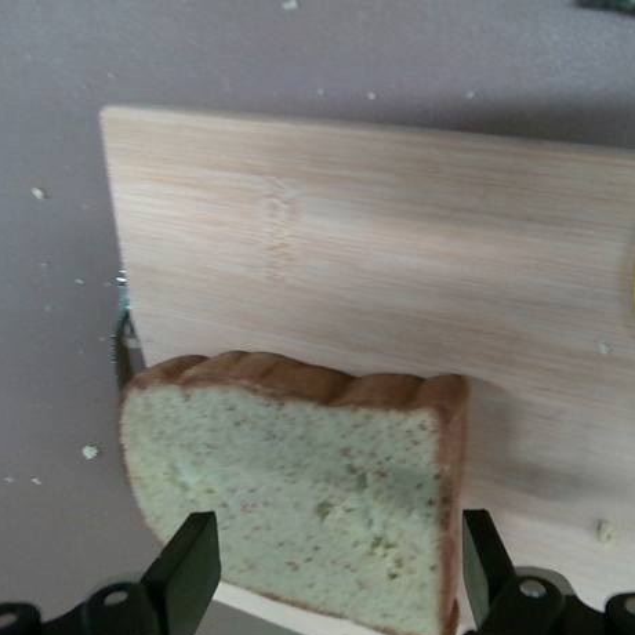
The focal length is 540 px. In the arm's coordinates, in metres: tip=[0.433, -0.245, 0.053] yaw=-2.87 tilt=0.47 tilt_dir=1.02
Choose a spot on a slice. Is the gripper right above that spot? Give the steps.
Slice: pixel (327, 470)
Going straight down, the gripper lands at: (368, 478)
Offset right in the picture ≈ -0.015 m
Offset up in the picture ≈ -0.001 m
Picture right, in the arm's axes = (cos(yaw), sin(yaw)) = (cos(-2.87), sin(-2.87)) = (-0.963, -0.268)
Picture up, in the arm's axes = (-sin(yaw), cos(yaw)) = (0.268, -0.963)
Move = offset right × picture right + offset up × picture up = -0.015 × (-0.963, -0.268) + (-0.001) × (0.268, -0.963) = (0.014, 0.005) m
Target = tip + move = (0.433, -0.245) + (0.014, 0.005) = (0.447, -0.240) m
Length of the move = √(0.014² + 0.005²) = 0.015 m
Lined up (within 0.02 m)? 0.015 < 0.02, so yes
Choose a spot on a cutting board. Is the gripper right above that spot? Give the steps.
Cutting board: pixel (355, 249)
Going straight down, the gripper lands at: (368, 478)
Offset right in the picture ≈ -0.010 m
Offset up in the picture ≈ 0.075 m
Picture right, in the arm's axes = (cos(yaw), sin(yaw)) = (cos(-2.87), sin(-2.87)) = (-0.963, -0.268)
Picture up, in the arm's axes = (-sin(yaw), cos(yaw)) = (0.268, -0.963)
Move = offset right × picture right + offset up × picture up = -0.010 × (-0.963, -0.268) + 0.075 × (0.268, -0.963) = (0.030, -0.070) m
Target = tip + move = (0.433, -0.245) + (0.030, -0.070) = (0.463, -0.315) m
Length of the move = √(0.030² + (-0.070)²) = 0.076 m
Lined up (within 0.02 m)? 0.076 ≥ 0.02, so no
